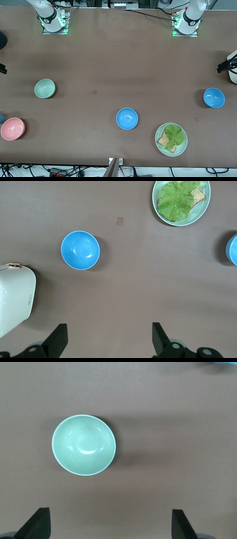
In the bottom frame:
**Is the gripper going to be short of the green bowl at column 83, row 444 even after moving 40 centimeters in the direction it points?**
No.

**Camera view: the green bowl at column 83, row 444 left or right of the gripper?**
Left, as far as I can tell.

